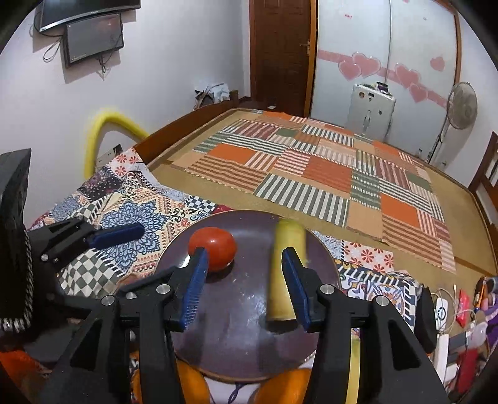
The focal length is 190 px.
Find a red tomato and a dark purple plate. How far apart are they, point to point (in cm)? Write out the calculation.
Red tomato: pixel (218, 241), depth ≈ 18.2 cm
Dark purple plate: pixel (230, 342), depth ≈ 14.5 cm
Difference in the image plane ≈ 9.3 cm
Depth difference = 18.2 − 14.5 = 3.7 cm
Total distance = √(difference in the image plane² + depth difference²) = √(9.3² + 3.7²) = 10.0 cm
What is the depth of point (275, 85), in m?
2.180
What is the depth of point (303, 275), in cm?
9.2
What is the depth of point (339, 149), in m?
0.786
